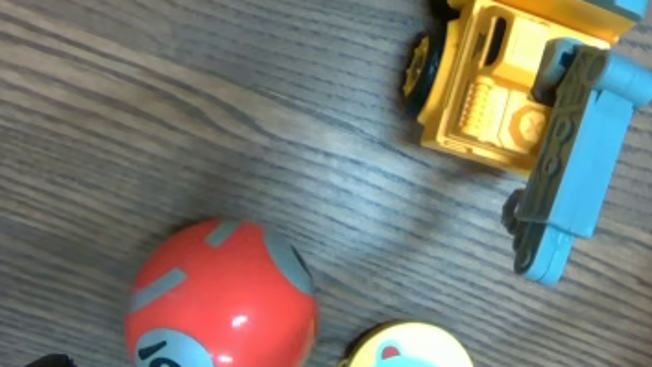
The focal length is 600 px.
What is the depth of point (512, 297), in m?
0.23
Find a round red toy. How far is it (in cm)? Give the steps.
Location: (222, 303)
Edge pixels: (135, 359), (307, 273)
Size in pixels = √((307 − 135)² + (359 − 273)²) = 192 px
Real size ≈ 5.3 cm
Distance = focal length × real size / size in pixels = 600 × 5.3 / 192 = 16.6 cm
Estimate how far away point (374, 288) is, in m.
0.23
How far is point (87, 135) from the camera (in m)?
0.21
